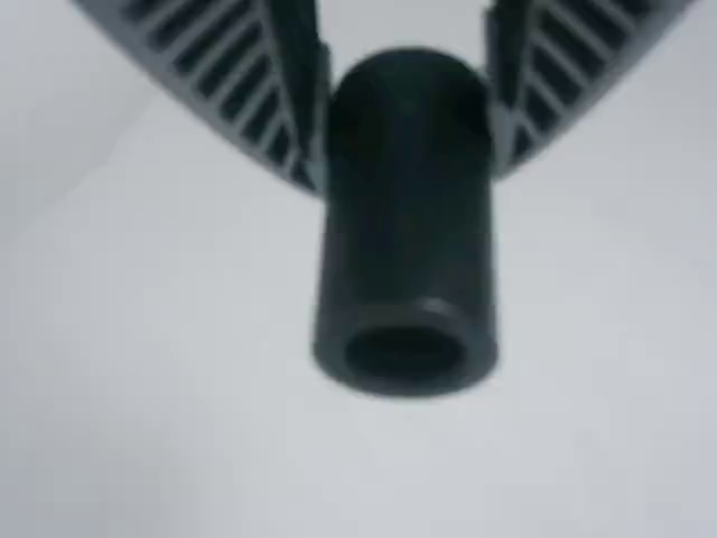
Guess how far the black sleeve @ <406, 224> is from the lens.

85 millimetres

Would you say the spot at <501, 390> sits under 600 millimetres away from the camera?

yes

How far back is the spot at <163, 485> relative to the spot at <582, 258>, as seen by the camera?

51 millimetres

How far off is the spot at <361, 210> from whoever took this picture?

90 millimetres

